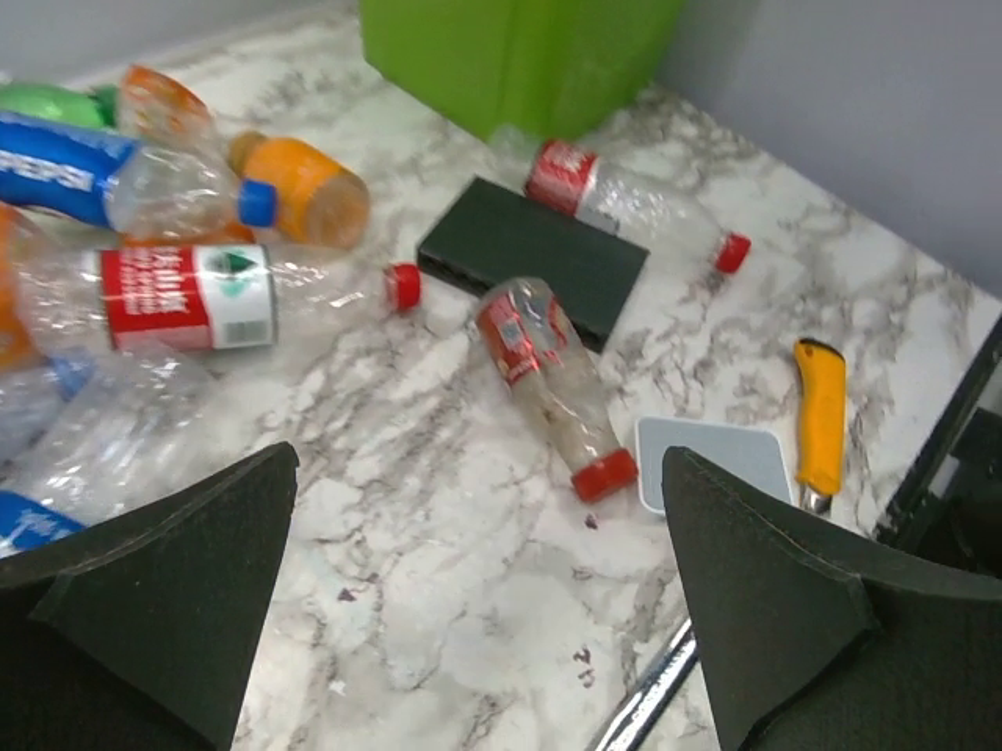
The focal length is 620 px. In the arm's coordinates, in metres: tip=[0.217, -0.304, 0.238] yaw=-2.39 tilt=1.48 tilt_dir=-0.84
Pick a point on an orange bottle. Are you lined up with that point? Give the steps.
Orange bottle: pixel (324, 202)
Spot straight below the gripper: (428, 650)
Error right in the picture ≈ -0.094 m
Error up in the picture ≈ 0.281 m
Picture right, in the arm's axes = (cos(yaw), sin(yaw)) = (cos(-2.39), sin(-2.39)) = (-0.731, -0.683)
Picture up, in the arm's axes = (-sin(yaw), cos(yaw)) = (0.683, -0.731)
Move = error right · picture right + error up · picture up = -0.094 · (-0.731, -0.683) + 0.281 · (0.683, -0.731) = (0.261, -0.141) m
New position = tip + move = (0.217, -0.304) + (0.261, -0.141) = (0.478, -0.445) m
Distance to move = √(0.261² + (-0.141)²) = 0.297 m
Lined up (within 0.02 m)? 0.297 ≥ 0.02, so no
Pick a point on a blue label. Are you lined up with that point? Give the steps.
Blue label: pixel (57, 165)
Spot straight below the gripper: (428, 650)
Error right in the picture ≈ -0.248 m
Error up in the picture ≈ 0.252 m
Picture right, in the arm's axes = (cos(yaw), sin(yaw)) = (cos(-2.39), sin(-2.39)) = (-0.731, -0.683)
Picture up, in the arm's axes = (-sin(yaw), cos(yaw)) = (0.683, -0.731)
Move = error right · picture right + error up · picture up = -0.248 · (-0.731, -0.683) + 0.252 · (0.683, -0.731) = (0.353, -0.015) m
New position = tip + move = (0.217, -0.304) + (0.353, -0.015) = (0.570, -0.319) m
Distance to move = √(0.353² + (-0.015)²) = 0.353 m
Lined up (within 0.02 m)? 0.353 ≥ 0.02, so no
